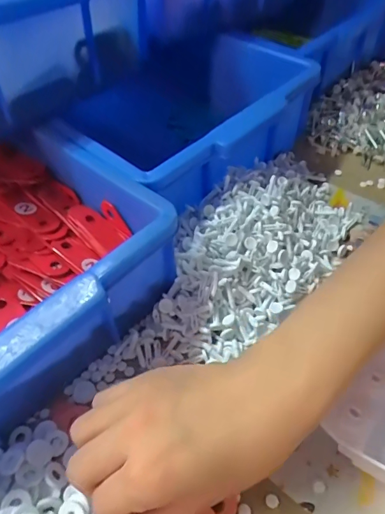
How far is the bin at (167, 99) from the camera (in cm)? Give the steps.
Edge pixels: (117, 168), (314, 61)
True size ≈ 23.3 cm
Size in pixels = sqrt((314 - 117)^2 + (168 - 61)^2) = 224 px
Focal length ≈ 410 px
Depth = focal length * true size / size in pixels = 410 * 23.3 / 224 = 42.6 cm
